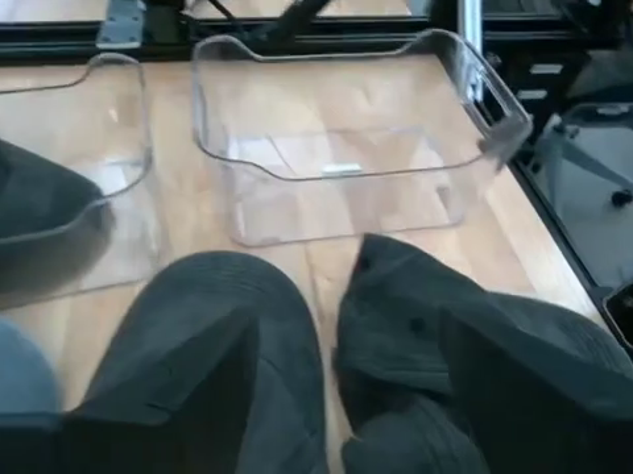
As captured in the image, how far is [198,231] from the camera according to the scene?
0.373 metres

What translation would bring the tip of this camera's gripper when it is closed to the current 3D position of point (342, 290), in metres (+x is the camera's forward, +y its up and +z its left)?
(0.238, -0.023, -0.014)

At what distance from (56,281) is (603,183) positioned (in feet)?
6.122

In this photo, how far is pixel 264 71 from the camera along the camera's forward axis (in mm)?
538

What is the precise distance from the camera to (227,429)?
79 millimetres

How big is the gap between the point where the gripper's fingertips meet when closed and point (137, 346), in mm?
188

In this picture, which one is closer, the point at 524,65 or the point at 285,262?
the point at 285,262

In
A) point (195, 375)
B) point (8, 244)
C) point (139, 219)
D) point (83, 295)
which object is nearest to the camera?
point (195, 375)

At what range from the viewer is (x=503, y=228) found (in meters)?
0.403

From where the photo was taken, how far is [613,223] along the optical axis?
152.4 centimetres

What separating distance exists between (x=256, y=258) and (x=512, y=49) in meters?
0.510

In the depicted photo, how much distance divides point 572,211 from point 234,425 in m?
1.729

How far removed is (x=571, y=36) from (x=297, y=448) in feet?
2.215

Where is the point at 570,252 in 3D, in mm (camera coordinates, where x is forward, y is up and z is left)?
(392, -14, -230)

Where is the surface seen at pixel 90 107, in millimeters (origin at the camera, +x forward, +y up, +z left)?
(469, 145, 253)

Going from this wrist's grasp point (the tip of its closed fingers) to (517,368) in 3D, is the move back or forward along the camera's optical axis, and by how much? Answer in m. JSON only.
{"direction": "back", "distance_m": 0.037}

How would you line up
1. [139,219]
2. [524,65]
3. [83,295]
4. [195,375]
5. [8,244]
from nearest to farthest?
[195,375]
[8,244]
[83,295]
[139,219]
[524,65]

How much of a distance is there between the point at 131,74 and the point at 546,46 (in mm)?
562

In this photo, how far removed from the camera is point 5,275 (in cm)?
28.8

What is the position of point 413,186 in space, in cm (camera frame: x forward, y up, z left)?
(34.4, 4.1, -7.7)

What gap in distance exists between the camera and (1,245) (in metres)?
0.272

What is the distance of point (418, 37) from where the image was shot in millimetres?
586

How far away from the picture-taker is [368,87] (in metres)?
0.532

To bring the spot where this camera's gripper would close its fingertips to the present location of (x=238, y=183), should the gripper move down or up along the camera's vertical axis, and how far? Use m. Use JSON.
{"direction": "up", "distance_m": 0.061}

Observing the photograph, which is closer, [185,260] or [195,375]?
[195,375]

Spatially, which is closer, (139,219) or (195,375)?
(195,375)

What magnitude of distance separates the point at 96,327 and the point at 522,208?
15.45 inches
